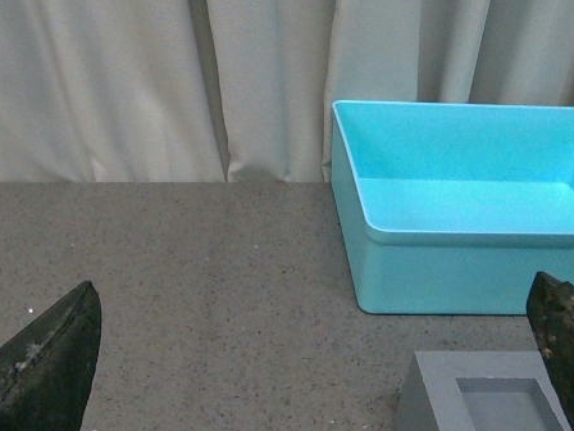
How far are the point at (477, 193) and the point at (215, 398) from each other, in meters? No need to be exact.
Best guess: 0.41 meters.
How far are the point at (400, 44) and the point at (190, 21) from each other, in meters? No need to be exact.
Best guess: 0.22 meters.
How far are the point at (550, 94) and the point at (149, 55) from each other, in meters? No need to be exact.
Best guess: 0.47 meters.
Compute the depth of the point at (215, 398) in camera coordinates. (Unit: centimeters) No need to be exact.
Its depth is about 38 centimeters.
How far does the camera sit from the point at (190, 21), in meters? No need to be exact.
0.51 meters or so.
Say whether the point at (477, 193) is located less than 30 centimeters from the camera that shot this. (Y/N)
N
